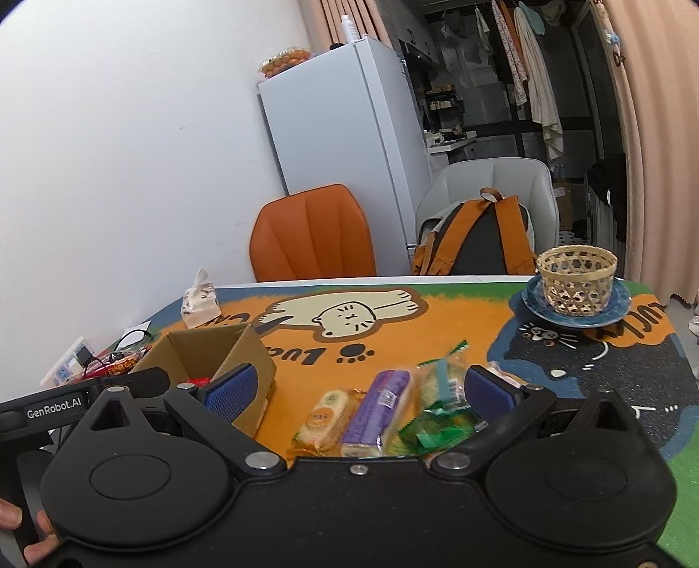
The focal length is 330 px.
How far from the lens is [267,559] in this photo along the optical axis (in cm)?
3.3

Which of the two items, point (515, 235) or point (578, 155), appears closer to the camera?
point (515, 235)

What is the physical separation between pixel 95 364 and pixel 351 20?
154.5cm

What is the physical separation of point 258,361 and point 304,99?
1129 mm

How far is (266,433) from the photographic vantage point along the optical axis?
13.46 inches

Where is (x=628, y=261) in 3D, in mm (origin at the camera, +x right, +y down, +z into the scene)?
(1344, -131, 1210)

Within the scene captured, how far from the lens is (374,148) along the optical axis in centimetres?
113.0

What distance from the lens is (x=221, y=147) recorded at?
108.2cm

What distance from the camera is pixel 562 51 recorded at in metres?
1.96

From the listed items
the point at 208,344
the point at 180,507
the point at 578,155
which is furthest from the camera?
the point at 578,155

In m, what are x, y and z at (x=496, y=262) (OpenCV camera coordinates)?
(0.338, -0.063, 0.748)

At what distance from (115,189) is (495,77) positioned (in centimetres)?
324.6

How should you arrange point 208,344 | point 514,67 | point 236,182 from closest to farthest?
1. point 208,344
2. point 236,182
3. point 514,67

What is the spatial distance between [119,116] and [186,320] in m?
0.71

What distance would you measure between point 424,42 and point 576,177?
185.2 centimetres

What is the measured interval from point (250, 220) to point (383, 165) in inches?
21.89

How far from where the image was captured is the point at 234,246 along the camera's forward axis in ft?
3.80

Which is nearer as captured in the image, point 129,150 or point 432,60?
point 129,150

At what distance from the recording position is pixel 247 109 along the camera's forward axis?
116.9cm

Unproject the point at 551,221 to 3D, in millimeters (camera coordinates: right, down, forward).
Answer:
(485, -167, 706)

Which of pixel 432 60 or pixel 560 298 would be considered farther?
pixel 432 60

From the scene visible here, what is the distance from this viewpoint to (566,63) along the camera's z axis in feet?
6.57

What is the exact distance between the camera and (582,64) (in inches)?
74.02
